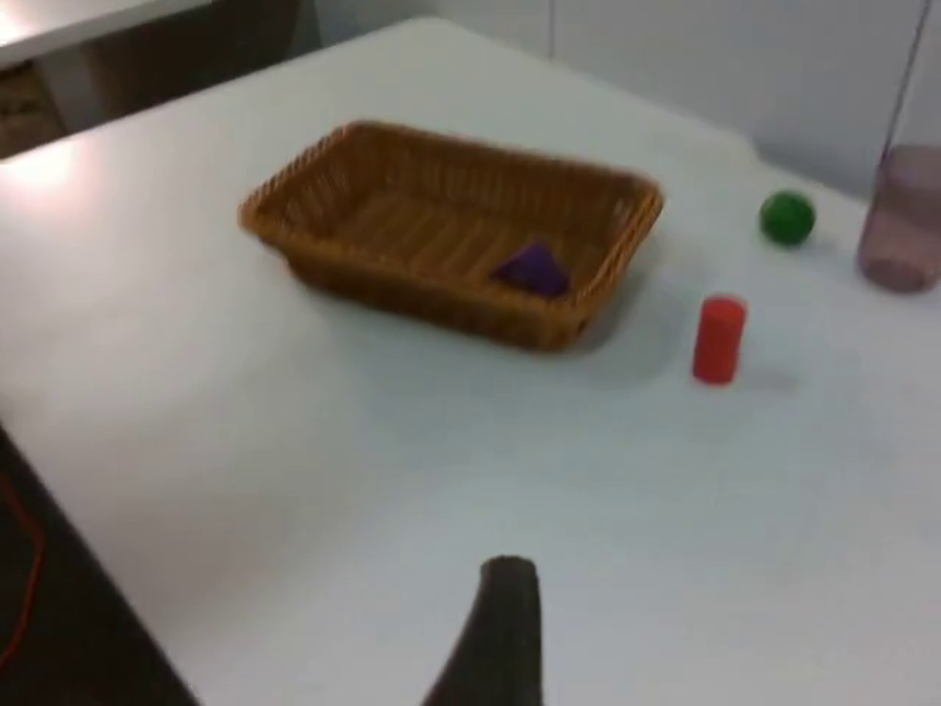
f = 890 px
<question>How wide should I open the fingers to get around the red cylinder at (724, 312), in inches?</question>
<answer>1.1 inches</answer>
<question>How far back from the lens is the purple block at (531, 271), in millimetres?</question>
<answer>676 millimetres</answer>
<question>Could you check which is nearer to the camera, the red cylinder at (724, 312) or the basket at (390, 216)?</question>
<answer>The red cylinder</answer>
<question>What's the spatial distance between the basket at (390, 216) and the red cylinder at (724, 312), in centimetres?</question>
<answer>32.5 centimetres</answer>
